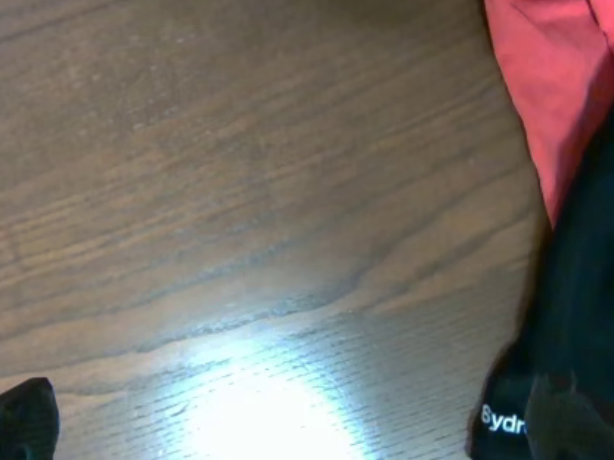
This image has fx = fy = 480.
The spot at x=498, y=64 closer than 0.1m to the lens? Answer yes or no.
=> no
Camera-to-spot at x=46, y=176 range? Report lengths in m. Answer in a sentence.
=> In camera coordinates, the spot at x=46, y=176 has a depth of 0.246m.
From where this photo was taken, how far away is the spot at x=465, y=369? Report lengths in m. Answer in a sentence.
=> The image puts the spot at x=465, y=369 at a depth of 0.260m.
